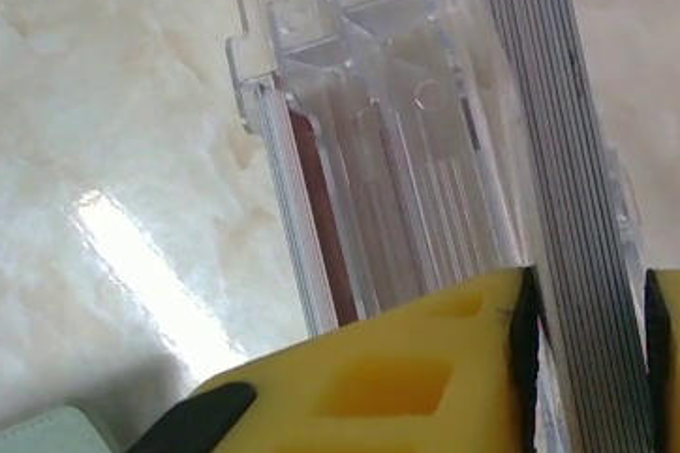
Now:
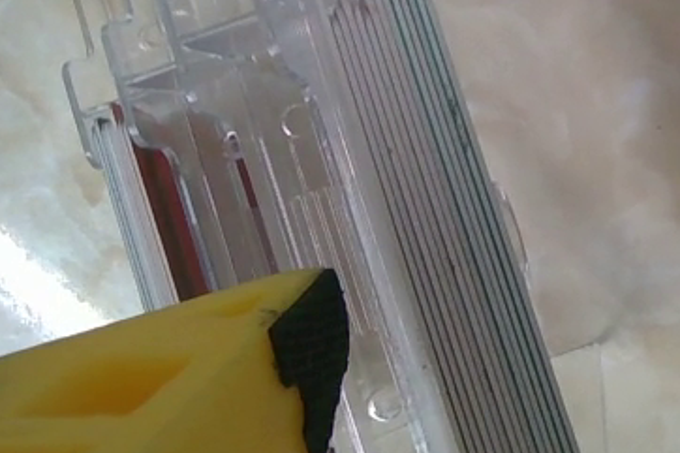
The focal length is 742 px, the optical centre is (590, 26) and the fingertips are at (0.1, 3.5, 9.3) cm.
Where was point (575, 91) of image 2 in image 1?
out of view
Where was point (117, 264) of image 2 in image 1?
[260, 224]
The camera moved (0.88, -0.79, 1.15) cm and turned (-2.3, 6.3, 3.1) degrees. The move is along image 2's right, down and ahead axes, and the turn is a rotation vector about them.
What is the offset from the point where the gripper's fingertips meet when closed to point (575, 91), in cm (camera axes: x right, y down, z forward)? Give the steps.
Same point in image 1: out of view, so can't triangulate
Depth ≈ 20.2 cm
Right of the camera = (x − centre x) × depth / focal length = (575 − 590) × 20.2 / 742 = -0.4 cm
Down from the camera = (y − centre y) × depth / focal length = (91 − 26) × 20.2 / 742 = 1.8 cm
From the fingertips = (right, down, depth) − fingertips = (-0.4, 1.8, 20.2) − (0.1, 3.5, 9.3) = (-0.5, -1.7, 10.9) cm
Between the fingers? no
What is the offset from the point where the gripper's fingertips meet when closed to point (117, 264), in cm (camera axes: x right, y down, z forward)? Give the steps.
Same point in image 1: (260, 224)
Lens distortion: too large to triangulate
Depth ≈ 19.9 cm
Right of the camera ≈ -12.9 cm
Down from the camera ≈ 6.5 cm
From the fingertips = (right, down, depth) − fingertips = (-12.9, 6.5, 19.9) − (0.1, 3.5, 9.3) = (-13.0, 3.0, 10.6) cm
Between the fingers? no
